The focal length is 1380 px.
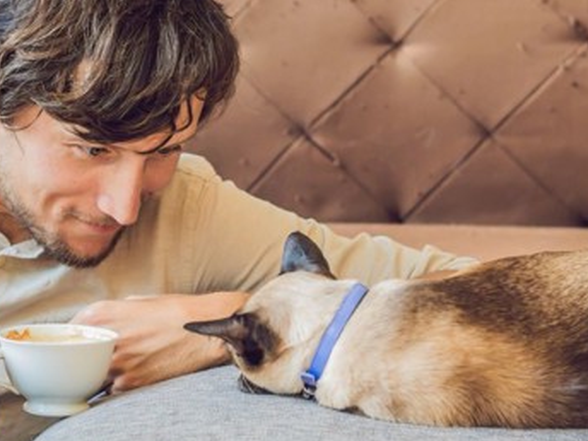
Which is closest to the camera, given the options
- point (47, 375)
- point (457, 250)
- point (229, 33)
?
point (47, 375)

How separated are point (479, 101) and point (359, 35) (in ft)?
0.74

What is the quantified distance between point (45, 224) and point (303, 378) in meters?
0.42

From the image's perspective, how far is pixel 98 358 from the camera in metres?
1.50

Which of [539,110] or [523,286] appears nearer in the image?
[523,286]

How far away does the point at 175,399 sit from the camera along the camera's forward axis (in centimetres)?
155

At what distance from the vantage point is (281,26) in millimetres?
2299

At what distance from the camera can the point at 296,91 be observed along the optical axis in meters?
2.31

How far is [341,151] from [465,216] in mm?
237

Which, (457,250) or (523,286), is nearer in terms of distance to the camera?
(523,286)

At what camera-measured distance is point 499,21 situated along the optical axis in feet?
7.49

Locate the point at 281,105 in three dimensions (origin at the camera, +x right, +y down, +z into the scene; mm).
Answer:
(-22, -193, 2311)

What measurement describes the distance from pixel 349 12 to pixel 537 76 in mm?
326

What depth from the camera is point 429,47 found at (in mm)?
2293

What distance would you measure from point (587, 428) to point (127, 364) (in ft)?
1.80

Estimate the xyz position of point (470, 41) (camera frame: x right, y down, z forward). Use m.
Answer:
(0.29, -0.29, 2.29)

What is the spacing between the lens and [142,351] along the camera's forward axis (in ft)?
5.53

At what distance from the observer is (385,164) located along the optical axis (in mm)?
2321

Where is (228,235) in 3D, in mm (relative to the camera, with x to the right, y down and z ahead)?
(-94, 21, 1961)

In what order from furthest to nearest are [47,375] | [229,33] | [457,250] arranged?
[457,250] > [229,33] > [47,375]

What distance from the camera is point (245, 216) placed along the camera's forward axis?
77.9 inches

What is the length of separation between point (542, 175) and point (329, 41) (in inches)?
16.5

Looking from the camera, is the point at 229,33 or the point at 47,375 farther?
the point at 229,33
